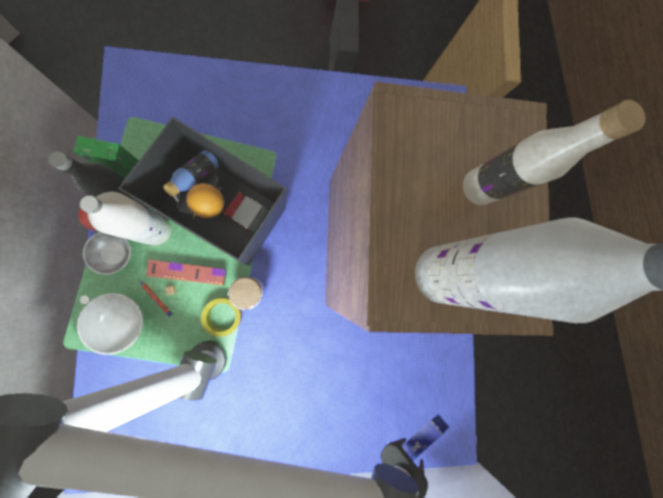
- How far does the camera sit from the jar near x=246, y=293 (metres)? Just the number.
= 0.814
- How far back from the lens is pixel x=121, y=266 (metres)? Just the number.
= 0.869
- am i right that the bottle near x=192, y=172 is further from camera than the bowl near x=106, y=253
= no
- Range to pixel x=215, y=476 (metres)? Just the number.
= 0.416
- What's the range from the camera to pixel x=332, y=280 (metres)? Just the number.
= 0.838
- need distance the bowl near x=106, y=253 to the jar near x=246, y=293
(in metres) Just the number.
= 0.415
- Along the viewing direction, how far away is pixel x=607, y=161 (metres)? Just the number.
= 2.039
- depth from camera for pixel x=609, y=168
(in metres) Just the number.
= 2.032
